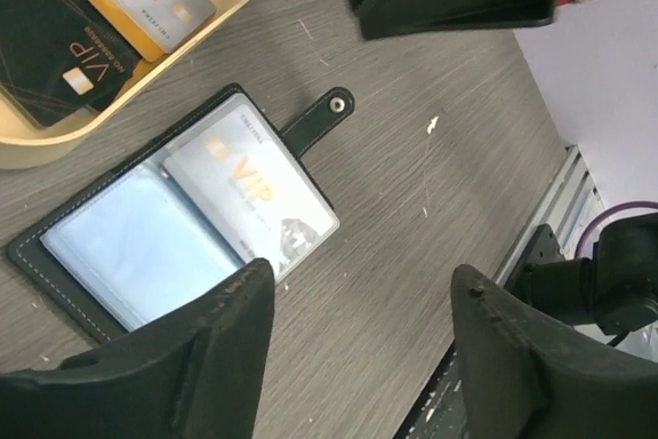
[request] If the photo were cut along a vertical line running between the dark card at pixel column 3, row 2 and the silver credit card at pixel column 232, row 166, which piece would hold the silver credit card at pixel column 232, row 166, the right or left one?
[reply] Right
[request] If this photo were rotated 90 degrees counterclockwise, would the silver credit card at pixel column 232, row 166 be below or above the dark card at pixel column 3, row 2?
[reply] Above
[request] If the photo is trimmed a little at a time from the top, which of the dark card at pixel column 3, row 2 or the silver credit card at pixel column 232, row 166 gets cut off first?
[reply] The dark card
